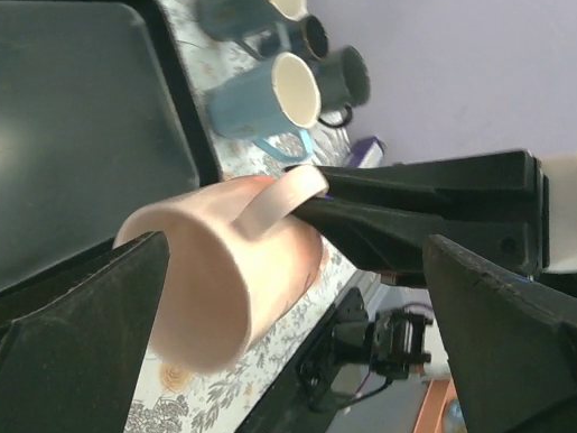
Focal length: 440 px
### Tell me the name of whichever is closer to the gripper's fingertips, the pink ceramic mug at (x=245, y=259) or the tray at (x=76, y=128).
The pink ceramic mug

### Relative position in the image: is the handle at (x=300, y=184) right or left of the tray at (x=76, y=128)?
Right

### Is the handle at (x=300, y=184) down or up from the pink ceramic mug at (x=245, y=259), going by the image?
Up

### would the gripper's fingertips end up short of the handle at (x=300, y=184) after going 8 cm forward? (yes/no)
No

